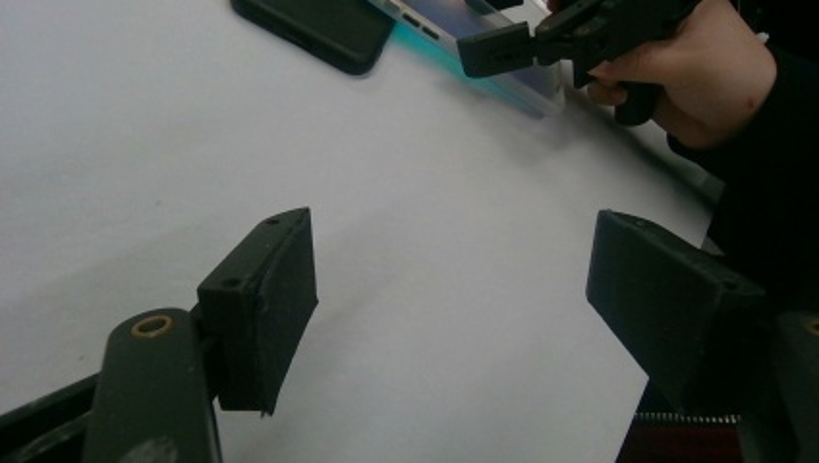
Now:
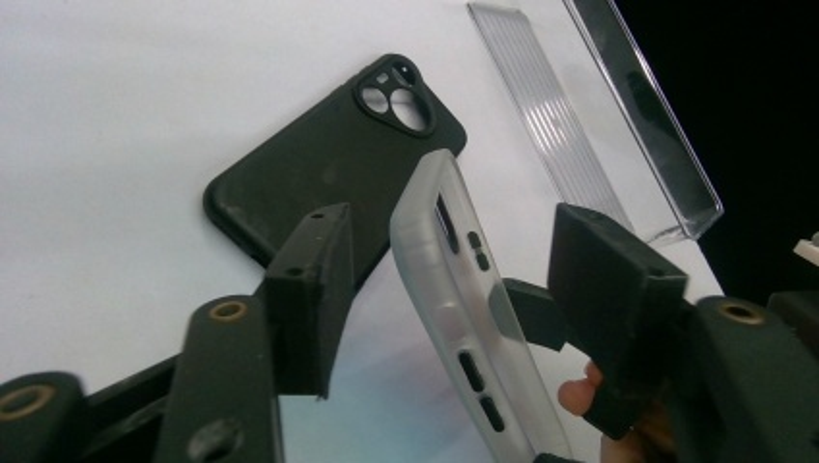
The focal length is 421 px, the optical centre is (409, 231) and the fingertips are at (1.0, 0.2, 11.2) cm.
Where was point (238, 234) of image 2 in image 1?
[265, 15]
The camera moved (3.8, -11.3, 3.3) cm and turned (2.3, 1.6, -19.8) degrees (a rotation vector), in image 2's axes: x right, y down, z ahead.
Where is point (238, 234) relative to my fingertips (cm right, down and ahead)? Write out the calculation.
Same point in image 1: (265, 15)
Lens distortion: small
With the camera's turn undone = (265, 15) rotated by (-2.3, -1.6, 19.8) degrees = (333, -3)
Shift in y = -3 - 234 = -237 px
Pixels from centre = -3 - 231 = -234 px
Depth = (focal length * move down - pixels from centre * move ahead) / shift = (421 * (-11.3) - (-234) * 3.3) / (-237) = (-4757.3 - (-772.2)) / (-237) = -3985.1 / (-237) = 16.8 cm
Right of the camera = (x - centre x) * depth / focal length = (238 - 409) * 16.8 / 421 = -6.8 cm
Down from the camera = (y - centre y) * depth / focal length = (234 - 231) * 16.8 / 421 = 0.1 cm
Offset = (right, down, depth) - fingertips = (-6.8, 0.1, 16.8) - (1.0, 0.2, 11.2) = (-7.8, -0.1, 5.6) cm
Would the fingertips close on that exact spot? no
